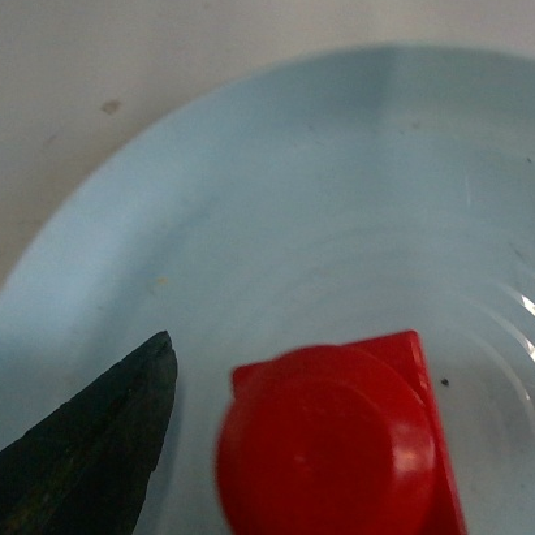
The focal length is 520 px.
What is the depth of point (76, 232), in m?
0.124
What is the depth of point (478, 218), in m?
0.125
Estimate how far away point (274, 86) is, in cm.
13.1
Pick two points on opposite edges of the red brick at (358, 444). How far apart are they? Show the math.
Actual size ≈ 3.5 cm
Edges: (214, 467), (443, 431)
Size in the image = √((443 − 214)² + (467 − 431)²) = 232 px
